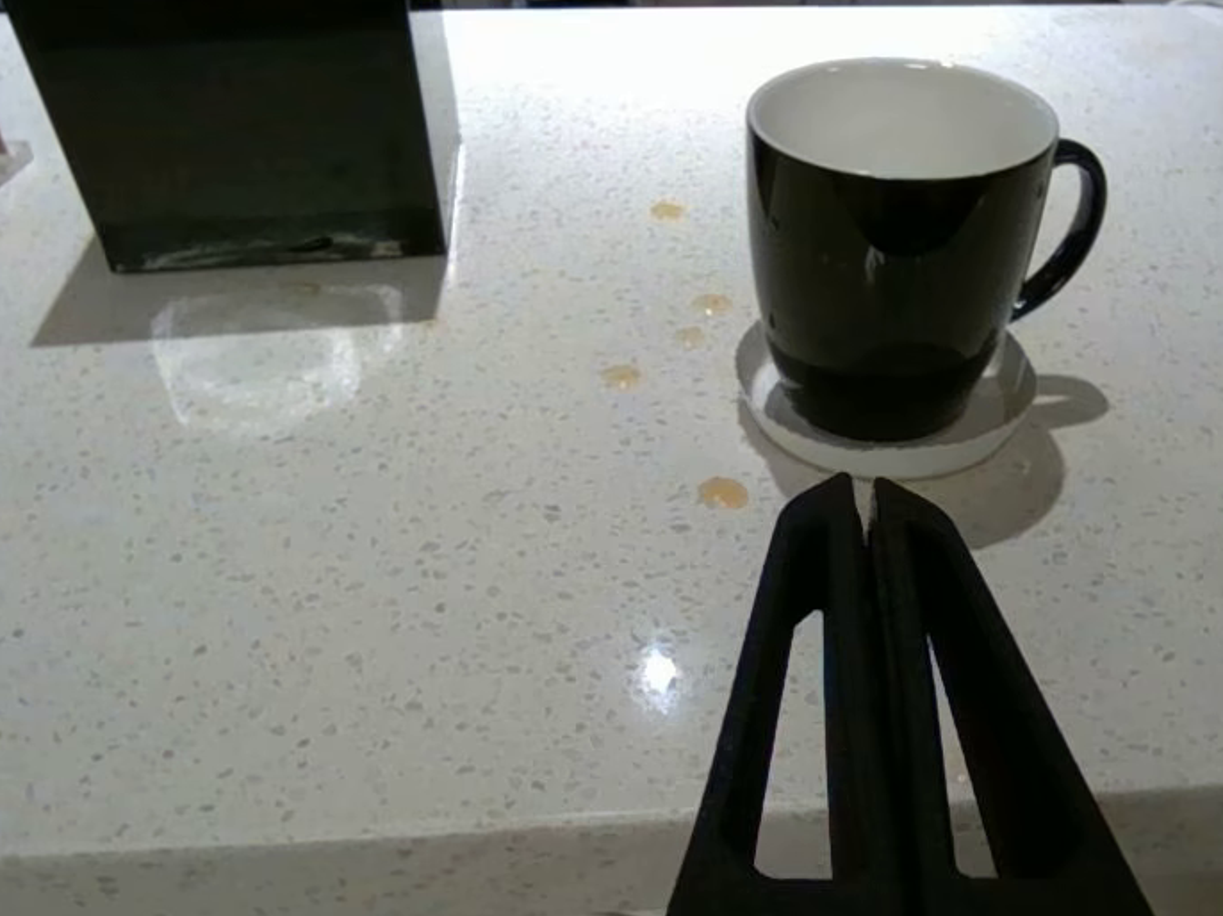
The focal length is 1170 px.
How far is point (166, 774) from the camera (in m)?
0.287
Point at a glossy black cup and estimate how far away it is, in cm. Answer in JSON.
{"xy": [895, 261], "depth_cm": 32.7}
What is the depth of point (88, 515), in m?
0.359
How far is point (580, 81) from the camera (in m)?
0.634
